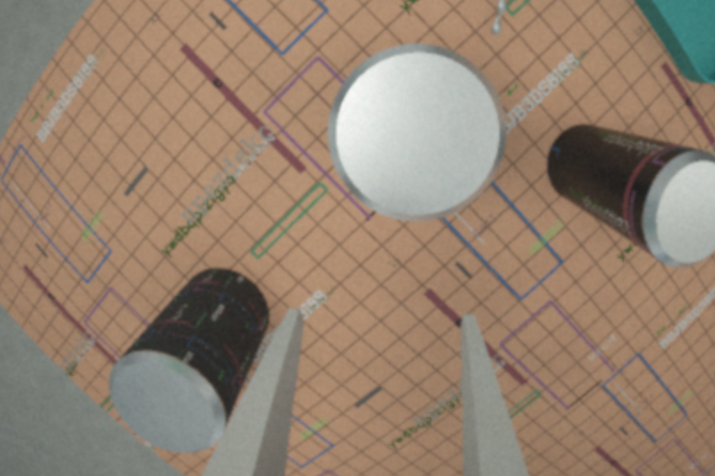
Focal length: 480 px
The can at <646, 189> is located 124 mm from the end effector's fingertips.
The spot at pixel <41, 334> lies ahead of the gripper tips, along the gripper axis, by 82 mm.
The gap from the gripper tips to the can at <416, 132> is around 82 mm.
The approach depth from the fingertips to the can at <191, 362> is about 23 mm.
